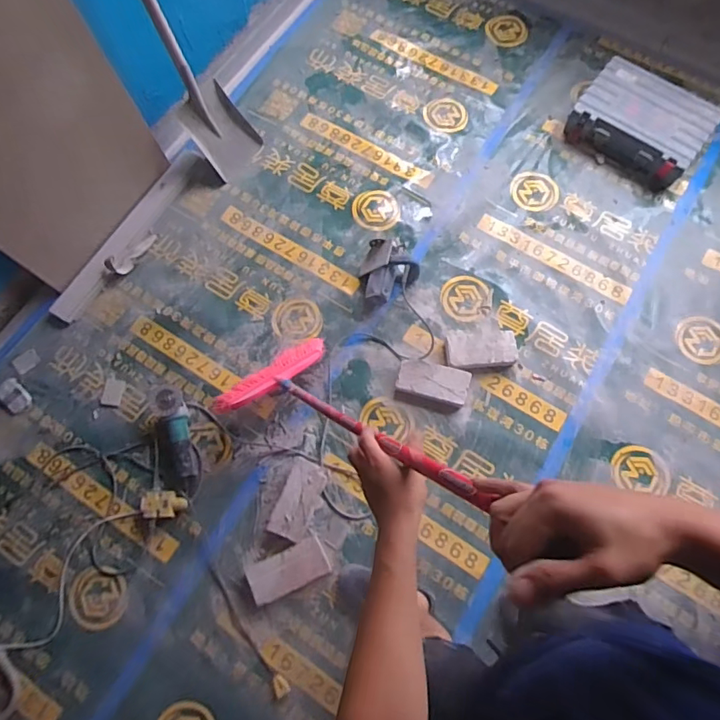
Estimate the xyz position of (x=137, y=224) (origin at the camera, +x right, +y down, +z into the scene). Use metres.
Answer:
(-0.763, -0.467, 1.685)

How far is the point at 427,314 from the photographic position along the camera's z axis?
5.203ft

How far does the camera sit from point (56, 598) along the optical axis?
1.327 meters

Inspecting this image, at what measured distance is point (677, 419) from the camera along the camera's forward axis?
4.874 feet

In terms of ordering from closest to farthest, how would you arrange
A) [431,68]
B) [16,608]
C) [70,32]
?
1. [16,608]
2. [70,32]
3. [431,68]

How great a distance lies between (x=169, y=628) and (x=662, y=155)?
2096 mm

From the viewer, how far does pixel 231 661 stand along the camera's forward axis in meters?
1.306

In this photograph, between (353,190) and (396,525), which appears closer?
(396,525)

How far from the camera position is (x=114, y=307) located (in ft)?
5.280

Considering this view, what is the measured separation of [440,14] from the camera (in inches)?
77.42

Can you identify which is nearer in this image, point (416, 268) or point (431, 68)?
point (416, 268)

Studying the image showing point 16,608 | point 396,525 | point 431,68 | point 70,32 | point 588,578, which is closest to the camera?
point 588,578

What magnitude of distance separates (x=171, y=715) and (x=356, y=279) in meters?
1.339

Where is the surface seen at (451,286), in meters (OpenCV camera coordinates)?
(0.301, -0.240, 1.607)

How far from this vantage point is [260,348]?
1568 millimetres

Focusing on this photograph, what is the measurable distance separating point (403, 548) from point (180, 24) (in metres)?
1.767

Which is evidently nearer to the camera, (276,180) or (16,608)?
(16,608)

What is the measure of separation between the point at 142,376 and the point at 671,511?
4.926 ft

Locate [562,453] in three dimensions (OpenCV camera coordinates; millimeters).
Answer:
(600, 277, 1455)

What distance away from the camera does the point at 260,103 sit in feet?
6.051

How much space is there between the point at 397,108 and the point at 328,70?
0.326m

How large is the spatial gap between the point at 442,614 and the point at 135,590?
2.760ft

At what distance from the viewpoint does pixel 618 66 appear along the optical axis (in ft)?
5.703
